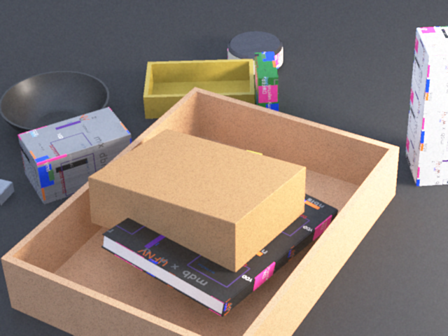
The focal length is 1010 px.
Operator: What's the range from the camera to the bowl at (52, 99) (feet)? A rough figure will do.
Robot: Its depth is about 5 feet.
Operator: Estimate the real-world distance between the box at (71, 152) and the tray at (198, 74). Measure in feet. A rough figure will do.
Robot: It comes to 1 foot.
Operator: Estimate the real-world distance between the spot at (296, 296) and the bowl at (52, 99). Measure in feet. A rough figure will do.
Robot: Approximately 2 feet.
